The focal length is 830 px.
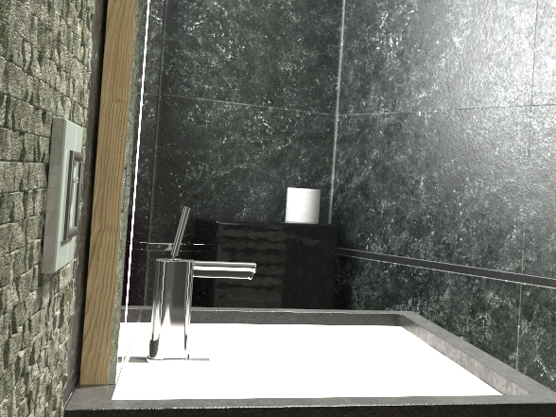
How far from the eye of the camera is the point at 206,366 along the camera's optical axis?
1.34 metres

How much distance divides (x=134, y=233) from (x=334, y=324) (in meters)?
0.63

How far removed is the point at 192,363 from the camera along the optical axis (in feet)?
4.47

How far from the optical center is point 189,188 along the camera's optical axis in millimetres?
3227

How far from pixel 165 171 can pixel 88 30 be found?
228 cm

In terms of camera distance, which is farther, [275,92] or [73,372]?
[275,92]

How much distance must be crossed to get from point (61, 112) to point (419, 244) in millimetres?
2353

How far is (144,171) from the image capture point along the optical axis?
56.3 inches

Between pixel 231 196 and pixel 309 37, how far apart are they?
0.73 m

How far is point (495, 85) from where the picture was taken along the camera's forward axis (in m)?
2.71

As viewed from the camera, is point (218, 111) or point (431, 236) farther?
point (218, 111)

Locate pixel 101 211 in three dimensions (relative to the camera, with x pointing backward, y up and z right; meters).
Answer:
(-1.09, 0.00, -0.21)

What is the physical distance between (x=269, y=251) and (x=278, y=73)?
0.74 m

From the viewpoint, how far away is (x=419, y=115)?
303cm

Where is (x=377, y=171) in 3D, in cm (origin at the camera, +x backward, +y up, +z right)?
(-323, 14, 39)

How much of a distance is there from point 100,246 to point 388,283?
7.10ft

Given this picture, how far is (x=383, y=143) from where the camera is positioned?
10.5ft

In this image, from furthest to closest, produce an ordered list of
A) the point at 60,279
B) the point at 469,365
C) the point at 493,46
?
the point at 493,46 → the point at 469,365 → the point at 60,279

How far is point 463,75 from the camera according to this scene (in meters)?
2.84

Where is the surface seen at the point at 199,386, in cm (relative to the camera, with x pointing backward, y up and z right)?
(-121, -25, -11)

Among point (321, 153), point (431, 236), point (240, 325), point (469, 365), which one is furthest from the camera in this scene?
point (321, 153)

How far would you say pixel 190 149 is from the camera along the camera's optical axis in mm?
3221

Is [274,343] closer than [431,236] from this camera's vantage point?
Yes
